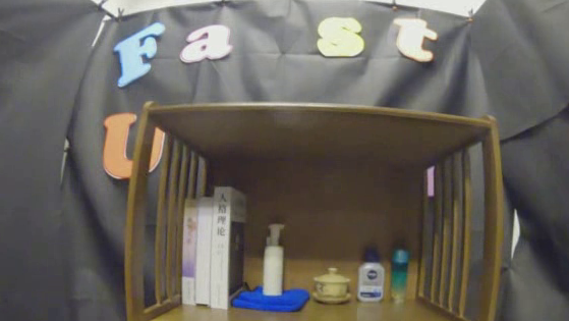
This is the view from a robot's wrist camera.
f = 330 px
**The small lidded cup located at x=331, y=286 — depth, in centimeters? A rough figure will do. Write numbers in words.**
Sixty-four centimetres

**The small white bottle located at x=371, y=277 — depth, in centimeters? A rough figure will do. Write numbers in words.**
Sixty-seven centimetres

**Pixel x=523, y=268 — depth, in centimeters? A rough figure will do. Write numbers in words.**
Eighty centimetres

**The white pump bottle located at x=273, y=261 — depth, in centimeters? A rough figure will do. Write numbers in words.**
Sixty-nine centimetres

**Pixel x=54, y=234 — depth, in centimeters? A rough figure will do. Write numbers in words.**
Ninety-two centimetres

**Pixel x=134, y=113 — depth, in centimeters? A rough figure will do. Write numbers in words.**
One hundred twenty centimetres

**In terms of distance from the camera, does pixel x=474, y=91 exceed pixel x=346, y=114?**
Yes

